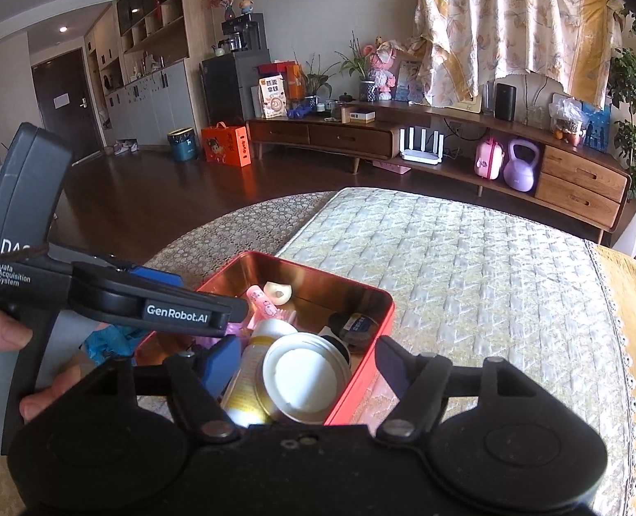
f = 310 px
<question>What's the depth to the spot at pixel <492, 97>? I need it in millimeters. Leave out the unit.</question>
<answer>1335</answer>
<question>What's the difference between how far the spot at pixel <283, 290> is and how far the spot at pixel <492, 401> is from the camera? I need it in millimeters. Leave out the unit.</question>
<answer>271</answer>
<question>Need to know the nearer one: the spot at pixel <532, 104> or the spot at pixel <246, 70>.</question>
<answer>spot at pixel <532, 104></answer>
<question>Going by depth from the camera, is the spot at pixel <318, 287> the nearer one relative to the spot at pixel <553, 153>? Reply YES or NO.</question>
<answer>YES</answer>
<question>Report the point-to-point distance between the spot at pixel <246, 70> and the spot at pixel <553, 153>. I need it in millimeters. Leave out the unit.</question>
<answer>2073</answer>
<question>What is the direct line distance between the spot at pixel <318, 287> and the spot at pixel <492, 97>? I need it in millimeters. Leave out the unit.</question>
<answer>1692</answer>
